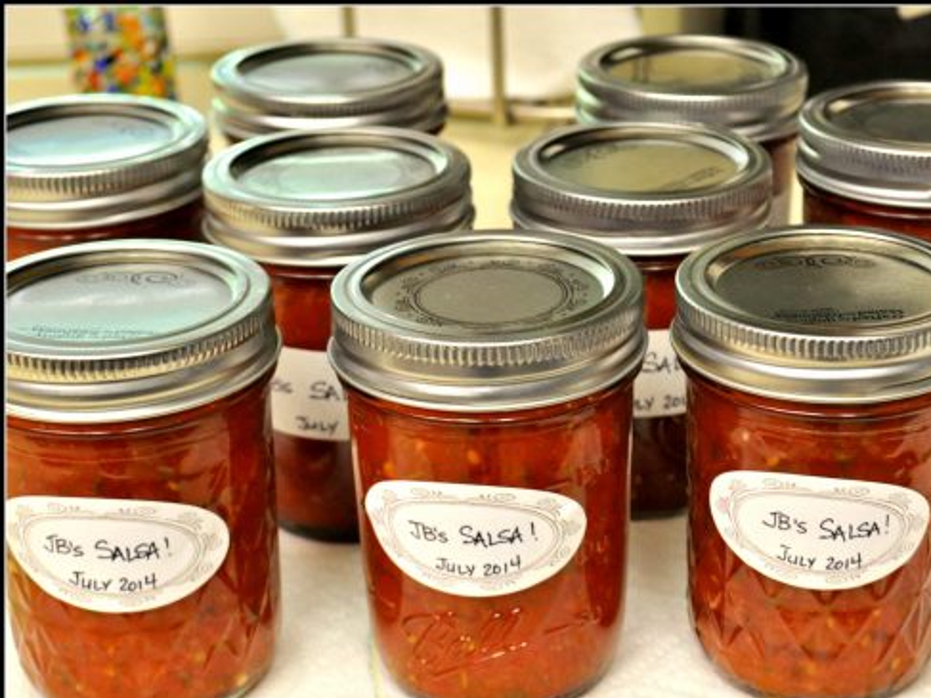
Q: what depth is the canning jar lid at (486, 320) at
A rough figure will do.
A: 23 inches.
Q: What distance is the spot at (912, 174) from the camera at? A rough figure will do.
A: 26 inches.
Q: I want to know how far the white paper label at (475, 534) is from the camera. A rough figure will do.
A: 22 inches.
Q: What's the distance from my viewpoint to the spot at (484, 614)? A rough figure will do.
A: 23 inches.
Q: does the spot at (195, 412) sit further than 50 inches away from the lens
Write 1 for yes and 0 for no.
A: 0
